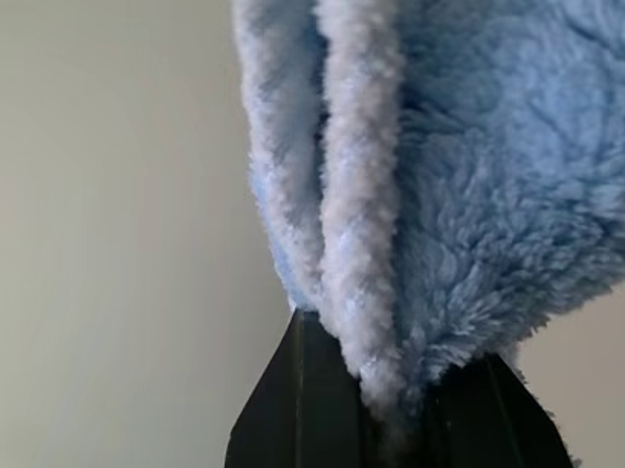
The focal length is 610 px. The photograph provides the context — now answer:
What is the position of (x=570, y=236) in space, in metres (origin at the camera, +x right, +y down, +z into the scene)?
(0.027, 0.000, 0.064)

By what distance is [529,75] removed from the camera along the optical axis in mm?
68

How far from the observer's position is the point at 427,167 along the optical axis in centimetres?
6.8

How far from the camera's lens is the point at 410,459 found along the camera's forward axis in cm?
6.6

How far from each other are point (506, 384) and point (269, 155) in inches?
1.41

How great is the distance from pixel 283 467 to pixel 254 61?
0.04m

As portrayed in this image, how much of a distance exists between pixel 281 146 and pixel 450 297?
2.5 centimetres

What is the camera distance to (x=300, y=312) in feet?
0.23

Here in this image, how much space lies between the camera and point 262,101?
68mm

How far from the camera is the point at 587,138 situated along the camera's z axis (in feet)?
0.21

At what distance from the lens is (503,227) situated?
0.214ft

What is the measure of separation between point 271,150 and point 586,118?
0.112 ft

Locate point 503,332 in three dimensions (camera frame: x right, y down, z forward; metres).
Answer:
(0.021, 0.011, 0.065)

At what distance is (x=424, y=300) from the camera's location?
0.07 m

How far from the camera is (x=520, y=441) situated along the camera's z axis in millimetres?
62

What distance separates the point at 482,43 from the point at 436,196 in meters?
0.02

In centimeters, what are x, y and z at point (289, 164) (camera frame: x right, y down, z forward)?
(-0.3, -0.8, 6.8)
